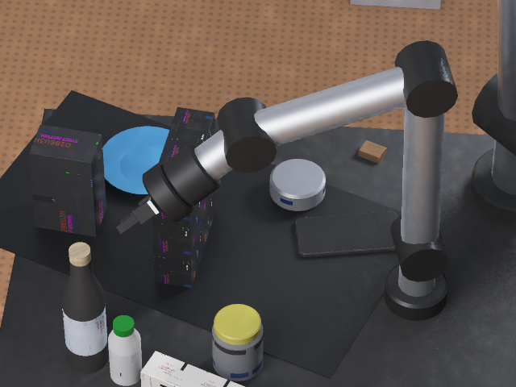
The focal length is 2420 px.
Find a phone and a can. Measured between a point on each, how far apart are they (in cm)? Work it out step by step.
Phone: pixel (345, 234), depth ~ 363.6 cm
Can: pixel (297, 185), depth ~ 366.8 cm
Gap in the image plane ~ 10.3 cm
Depth gap = 366.8 - 363.6 = 3.2 cm
Total distance = sqrt(gap in the image plane**2 + depth gap**2) = sqrt(10.3**2 + 3.2**2) = 10.8 cm
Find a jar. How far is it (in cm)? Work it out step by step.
Location: (237, 343)
Edge pixels: (237, 304), (237, 380)
Apparent span = 380 - 304 = 76 px
Actual span ~ 11.1 cm
Depth = focal length * actual span / apparent span = 2420 * 11.1 / 76 = 353.4 cm
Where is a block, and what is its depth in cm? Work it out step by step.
Location: (372, 151)
Edge pixels: (361, 147), (384, 156)
Apparent span = sqrt((384 - 361)**2 + (156 - 147)**2) = 25 px
Actual span ~ 3.9 cm
Depth = focal length * actual span / apparent span = 2420 * 3.9 / 25 = 377.5 cm
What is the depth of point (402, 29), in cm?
513.4
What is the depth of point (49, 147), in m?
3.544
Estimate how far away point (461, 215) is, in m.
3.676
